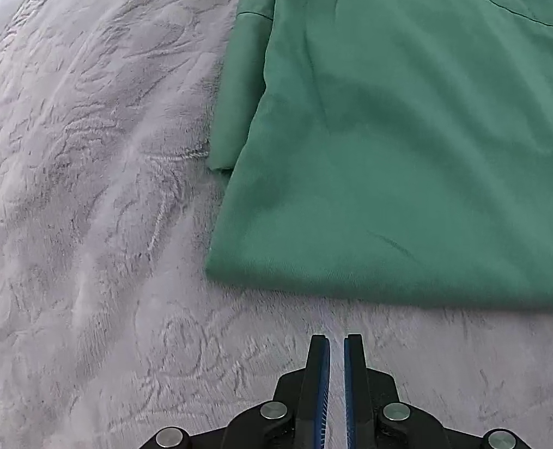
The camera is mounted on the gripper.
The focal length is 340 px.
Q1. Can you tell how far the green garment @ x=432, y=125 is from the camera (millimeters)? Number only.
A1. 183

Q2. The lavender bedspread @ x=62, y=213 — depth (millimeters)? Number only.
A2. 201

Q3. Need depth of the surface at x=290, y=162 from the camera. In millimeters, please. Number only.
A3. 177

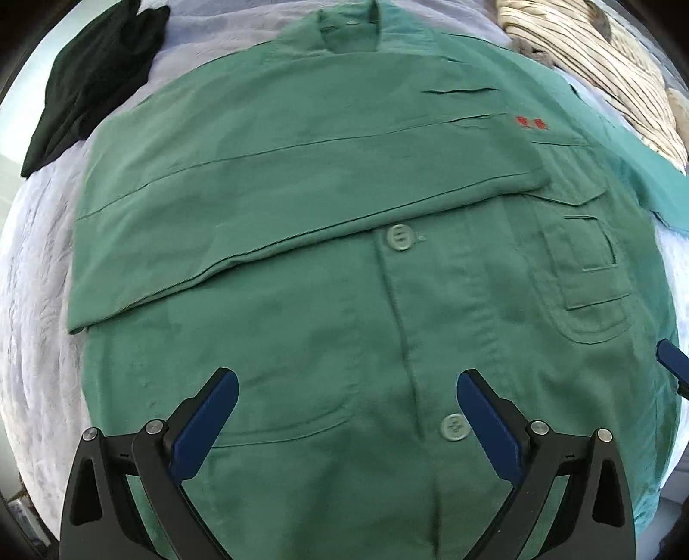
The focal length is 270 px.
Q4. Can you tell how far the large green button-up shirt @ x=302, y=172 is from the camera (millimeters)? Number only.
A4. 219

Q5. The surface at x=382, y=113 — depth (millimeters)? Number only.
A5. 231

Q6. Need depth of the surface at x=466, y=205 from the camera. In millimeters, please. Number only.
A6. 207

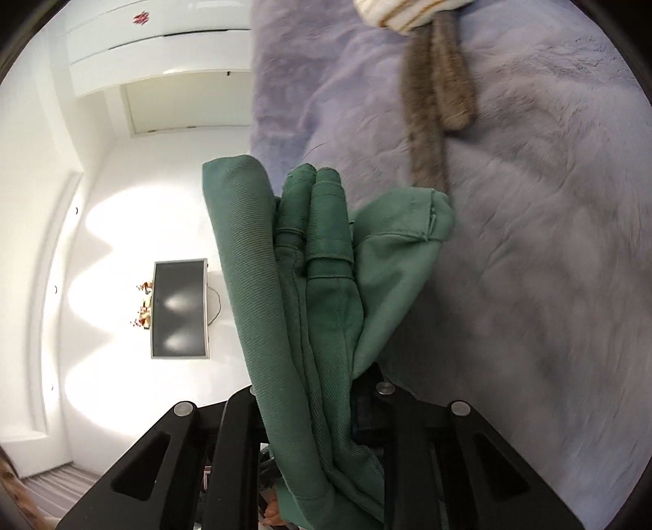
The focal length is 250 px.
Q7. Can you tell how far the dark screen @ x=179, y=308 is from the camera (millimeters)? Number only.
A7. 1517

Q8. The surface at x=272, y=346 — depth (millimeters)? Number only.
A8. 68

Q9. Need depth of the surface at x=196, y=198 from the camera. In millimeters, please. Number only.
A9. 1858

